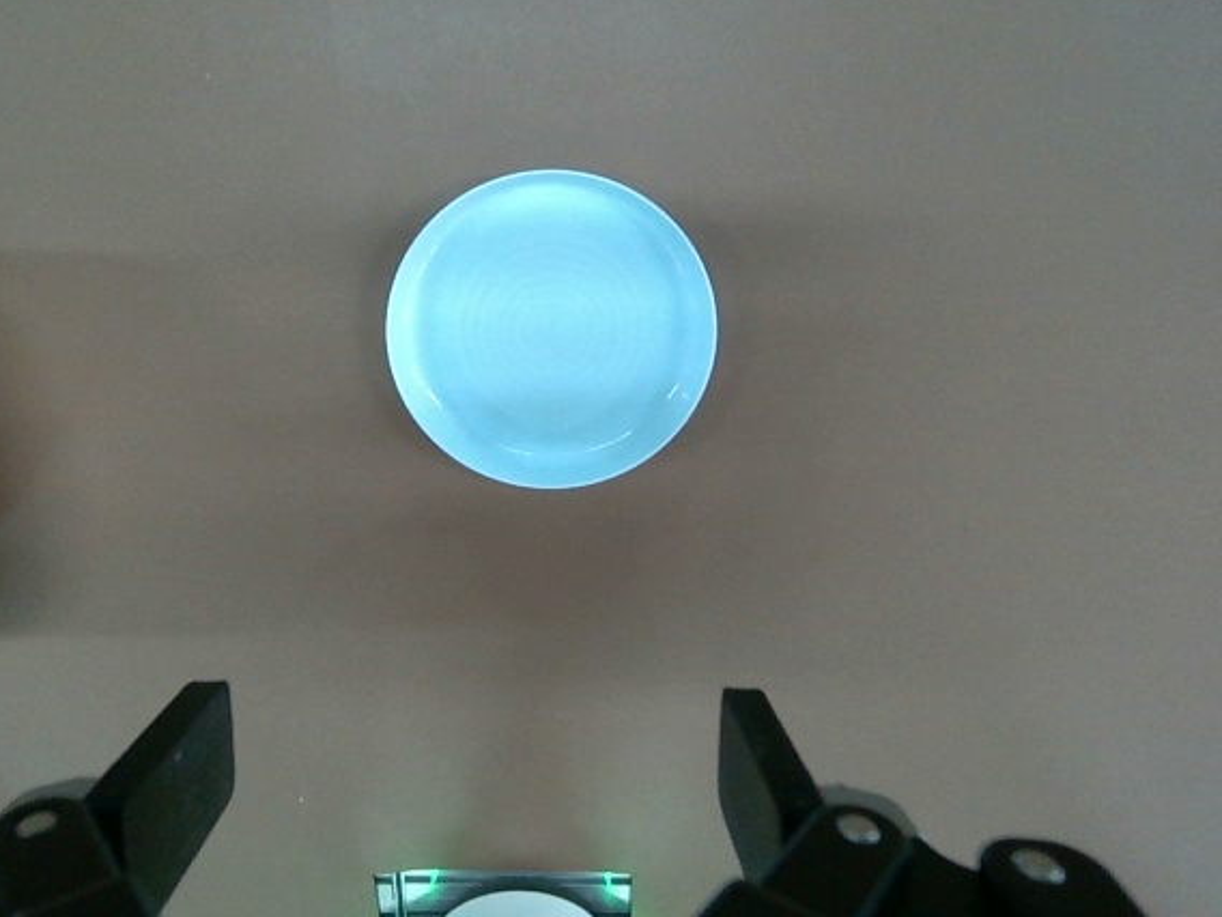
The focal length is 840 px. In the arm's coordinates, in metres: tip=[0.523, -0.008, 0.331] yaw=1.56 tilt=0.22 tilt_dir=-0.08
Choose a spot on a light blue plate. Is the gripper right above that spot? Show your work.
Light blue plate: pixel (549, 319)
Going straight down, the gripper lands at: (522, 319)
Error right in the image ~ 0.016 m
Error up in the image ~ -0.001 m
Image right, in the arm's axes = (cos(yaw), sin(yaw)) = (cos(1.56), sin(1.56)) = (0.011, 1.000)
Image up, in the arm's axes = (-sin(yaw), cos(yaw)) = (-1.000, 0.011)
Move = error right * image right + error up * image up = 0.016 * (0.011, 1.000) + (-0.001) * (-1.000, 0.011) = (0.001, 0.016) m
New position = tip + move = (0.523, -0.008) + (0.001, 0.016) = (0.524, 0.008) m
Distance to move = sqrt(0.001**2 + 0.016**2) = 0.016 m
Lined up (within 0.02 m)? 0.016 < 0.02, so yes
